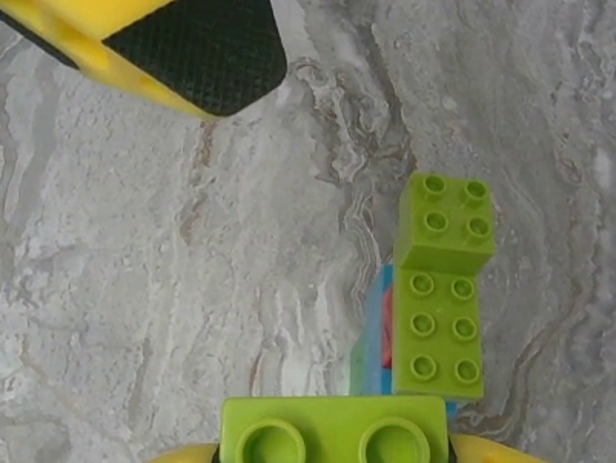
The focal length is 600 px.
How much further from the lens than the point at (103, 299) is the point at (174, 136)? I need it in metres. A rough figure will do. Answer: The point at (174, 136) is farther by 0.06 meters.
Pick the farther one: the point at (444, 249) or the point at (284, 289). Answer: Looks like the point at (284, 289).
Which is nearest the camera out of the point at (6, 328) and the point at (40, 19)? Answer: Closer: the point at (40, 19)
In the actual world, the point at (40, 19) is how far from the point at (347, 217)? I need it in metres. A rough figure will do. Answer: My estimate is 0.27 meters.
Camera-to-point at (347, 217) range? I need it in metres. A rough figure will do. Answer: 0.36 meters, roughly.
